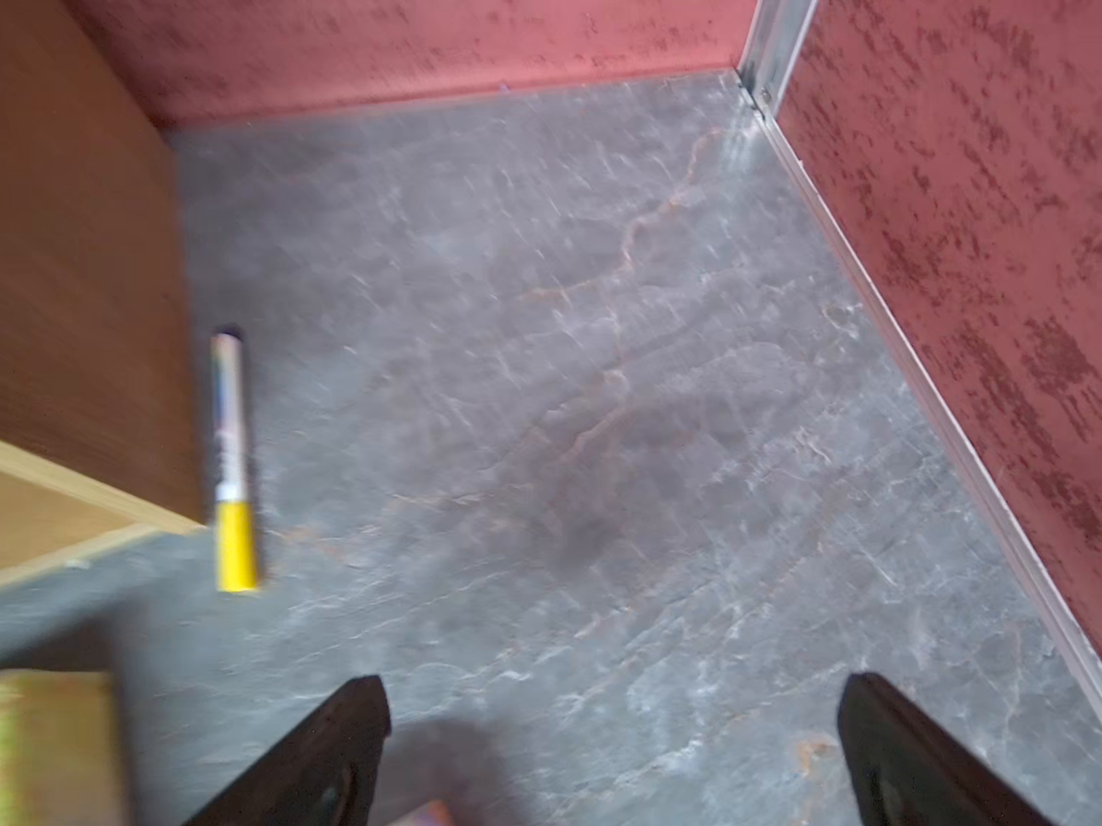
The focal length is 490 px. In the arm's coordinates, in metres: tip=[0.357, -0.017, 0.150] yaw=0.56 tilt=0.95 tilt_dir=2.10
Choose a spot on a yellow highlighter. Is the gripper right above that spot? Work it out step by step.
Yellow highlighter: pixel (233, 495)
Where the gripper would land: (590, 705)
Error right in the image ≈ -0.174 m
Error up in the image ≈ 0.080 m
Image right, in the arm's axes = (cos(yaw), sin(yaw)) = (cos(0.56), sin(0.56)) = (0.847, 0.531)
Image up, in the arm's axes = (-sin(yaw), cos(yaw)) = (-0.531, 0.847)
Move = error right × image right + error up × image up = -0.174 × (0.847, 0.531) + 0.080 × (-0.531, 0.847) = (-0.190, -0.025) m
Target = tip + move = (0.357, -0.017) + (-0.190, -0.025) = (0.167, -0.042) m
Length of the move = √((-0.190)² + (-0.025)²) = 0.192 m
Lined up (within 0.02 m)? 0.192 ≥ 0.02, so no
